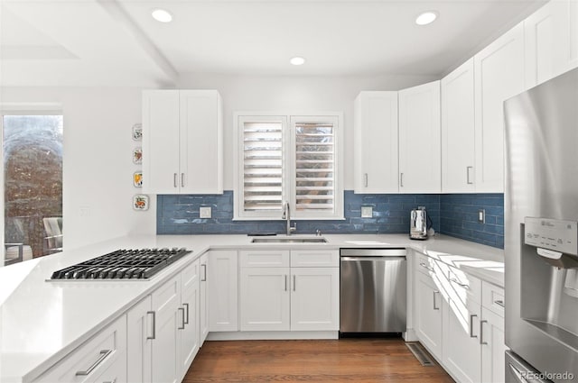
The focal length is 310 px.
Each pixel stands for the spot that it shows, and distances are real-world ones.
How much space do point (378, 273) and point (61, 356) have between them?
7.82ft

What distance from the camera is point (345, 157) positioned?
3441 mm

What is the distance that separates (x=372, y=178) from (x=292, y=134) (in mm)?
989

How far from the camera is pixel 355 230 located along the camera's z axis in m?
3.45

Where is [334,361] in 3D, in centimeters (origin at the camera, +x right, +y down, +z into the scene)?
(37, 137, 249)

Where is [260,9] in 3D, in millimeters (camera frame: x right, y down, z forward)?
(-200, -1285, 2186)

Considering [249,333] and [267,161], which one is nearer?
[249,333]

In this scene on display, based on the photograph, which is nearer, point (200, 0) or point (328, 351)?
point (200, 0)

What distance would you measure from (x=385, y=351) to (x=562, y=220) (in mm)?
2135

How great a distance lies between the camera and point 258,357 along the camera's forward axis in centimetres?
256

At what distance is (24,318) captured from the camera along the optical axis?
108 centimetres

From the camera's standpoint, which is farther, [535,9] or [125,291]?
[535,9]

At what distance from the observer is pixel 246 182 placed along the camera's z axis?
340 centimetres

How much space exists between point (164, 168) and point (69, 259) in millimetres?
1240

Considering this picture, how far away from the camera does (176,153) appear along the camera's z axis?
9.96 feet

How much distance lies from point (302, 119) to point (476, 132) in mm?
1712

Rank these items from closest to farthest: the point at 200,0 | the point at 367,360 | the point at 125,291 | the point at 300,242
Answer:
the point at 125,291, the point at 200,0, the point at 367,360, the point at 300,242

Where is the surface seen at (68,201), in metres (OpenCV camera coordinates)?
(-2.35, 0.11, 3.30)

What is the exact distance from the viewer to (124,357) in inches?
51.1

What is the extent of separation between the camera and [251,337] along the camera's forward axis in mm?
2854

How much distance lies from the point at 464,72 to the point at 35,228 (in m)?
4.39

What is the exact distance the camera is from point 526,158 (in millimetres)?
1085

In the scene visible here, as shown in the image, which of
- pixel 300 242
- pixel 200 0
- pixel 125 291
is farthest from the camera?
pixel 300 242
